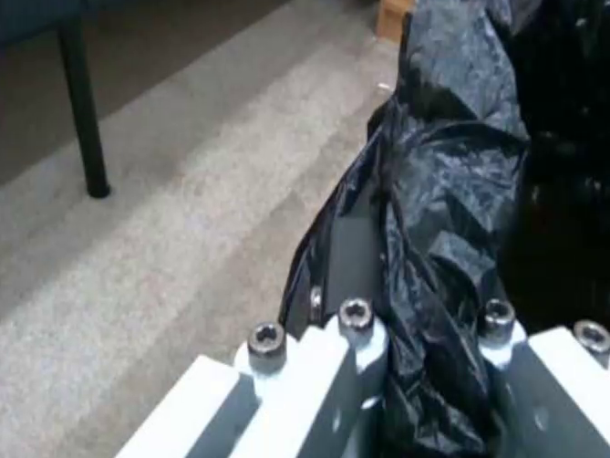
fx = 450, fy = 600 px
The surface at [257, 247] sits 59.0 cm from the camera.
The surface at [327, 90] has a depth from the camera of 86.0 cm.
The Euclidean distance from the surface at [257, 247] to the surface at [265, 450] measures 52.3 cm.
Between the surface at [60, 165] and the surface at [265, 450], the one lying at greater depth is the surface at [60, 165].
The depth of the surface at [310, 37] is 99.8 cm.
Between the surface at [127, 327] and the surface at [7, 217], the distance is 21.2 cm.
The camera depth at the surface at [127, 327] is 50.0 cm.
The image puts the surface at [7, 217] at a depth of 58.4 cm.
